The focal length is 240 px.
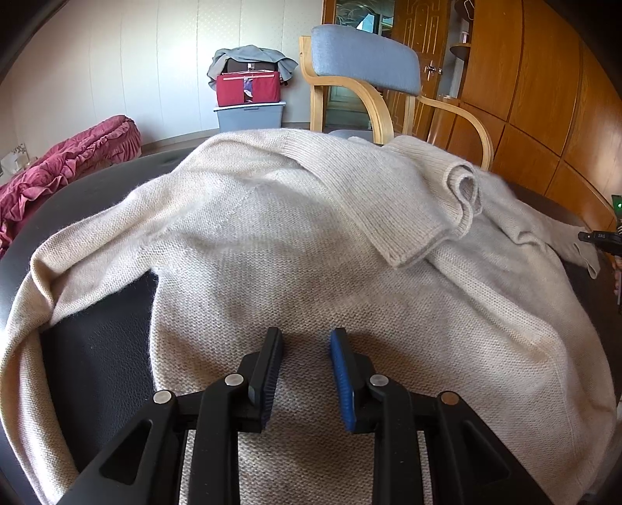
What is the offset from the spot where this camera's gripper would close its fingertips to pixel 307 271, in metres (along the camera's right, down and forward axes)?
(0.001, -0.035, 0.014)

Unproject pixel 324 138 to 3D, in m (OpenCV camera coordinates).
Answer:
(0.017, -0.121, 0.196)

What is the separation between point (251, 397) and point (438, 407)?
63 millimetres

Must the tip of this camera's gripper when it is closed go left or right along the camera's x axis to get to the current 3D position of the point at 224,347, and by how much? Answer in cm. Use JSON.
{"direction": "left", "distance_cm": 4.0}

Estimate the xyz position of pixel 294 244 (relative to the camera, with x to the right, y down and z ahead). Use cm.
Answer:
(-0.8, -1.7, 15.7)

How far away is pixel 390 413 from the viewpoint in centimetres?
6.0

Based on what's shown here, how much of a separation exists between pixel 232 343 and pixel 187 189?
0.143m

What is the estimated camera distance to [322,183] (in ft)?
0.643

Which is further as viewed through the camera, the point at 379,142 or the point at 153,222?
the point at 379,142

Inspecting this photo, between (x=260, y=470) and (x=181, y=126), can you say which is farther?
(x=181, y=126)

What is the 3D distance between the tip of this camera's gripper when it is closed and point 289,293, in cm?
2.4

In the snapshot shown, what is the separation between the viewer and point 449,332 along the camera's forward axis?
0.404 feet

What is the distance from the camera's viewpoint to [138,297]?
12.8 centimetres

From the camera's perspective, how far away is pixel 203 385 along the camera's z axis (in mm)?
93

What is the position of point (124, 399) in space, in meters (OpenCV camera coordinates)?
(-0.097, 0.068, 0.086)

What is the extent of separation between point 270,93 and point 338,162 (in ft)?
6.140

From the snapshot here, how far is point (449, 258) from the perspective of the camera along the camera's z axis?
148 mm

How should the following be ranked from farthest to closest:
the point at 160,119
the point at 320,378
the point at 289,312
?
1. the point at 160,119
2. the point at 289,312
3. the point at 320,378

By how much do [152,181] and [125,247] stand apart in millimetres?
76

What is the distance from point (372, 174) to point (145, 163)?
1.138 ft

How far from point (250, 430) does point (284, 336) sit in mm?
56

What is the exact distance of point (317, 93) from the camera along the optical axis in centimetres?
59.9

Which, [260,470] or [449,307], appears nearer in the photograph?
[260,470]

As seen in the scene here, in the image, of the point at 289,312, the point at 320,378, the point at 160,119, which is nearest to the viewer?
the point at 320,378

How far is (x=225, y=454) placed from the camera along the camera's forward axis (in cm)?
4.5

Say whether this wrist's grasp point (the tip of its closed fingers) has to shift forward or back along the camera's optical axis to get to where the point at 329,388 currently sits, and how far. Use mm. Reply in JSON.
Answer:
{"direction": "back", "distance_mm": 28}

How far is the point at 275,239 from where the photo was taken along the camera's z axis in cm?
15.8
